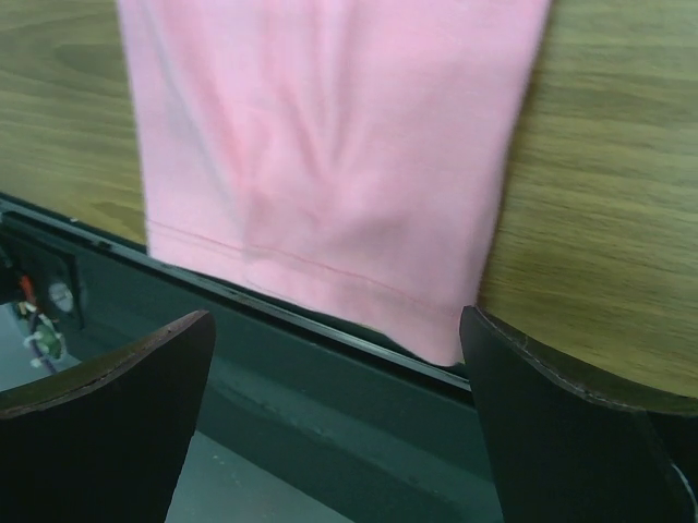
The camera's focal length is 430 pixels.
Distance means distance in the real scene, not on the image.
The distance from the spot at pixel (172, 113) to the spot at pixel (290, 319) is 12.5 centimetres.
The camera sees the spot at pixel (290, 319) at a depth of 24.0 centimetres.
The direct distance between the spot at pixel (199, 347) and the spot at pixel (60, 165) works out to 24.6 centimetres.
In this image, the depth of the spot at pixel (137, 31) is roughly 21.7 centimetres.
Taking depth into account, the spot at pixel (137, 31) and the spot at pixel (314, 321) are 17.5 centimetres apart.
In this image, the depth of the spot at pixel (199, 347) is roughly 13.4 centimetres.
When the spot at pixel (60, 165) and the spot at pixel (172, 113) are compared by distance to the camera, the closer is the spot at pixel (172, 113).
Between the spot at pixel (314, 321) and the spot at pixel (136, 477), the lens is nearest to the spot at pixel (136, 477).
